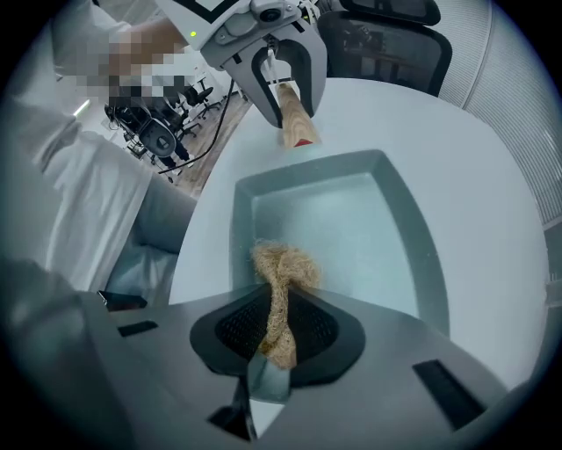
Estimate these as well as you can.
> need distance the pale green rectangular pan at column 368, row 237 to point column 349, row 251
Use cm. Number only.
2.2
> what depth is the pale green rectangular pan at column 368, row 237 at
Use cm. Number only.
10.7
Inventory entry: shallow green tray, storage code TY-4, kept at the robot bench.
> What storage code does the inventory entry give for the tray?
TY-4
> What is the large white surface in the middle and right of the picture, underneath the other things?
A white table
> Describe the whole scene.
A shallow, pale green tray sits on a white table, with a bundle of tan, rope-like fibre seen over it near the camera. At the top, a white and grey robot gripper holds a wooden piece with a red tip. A person in light clothing stands at the left with some areas pixelated, and black office chairs are in the background.
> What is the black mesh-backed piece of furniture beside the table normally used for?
Sitting on
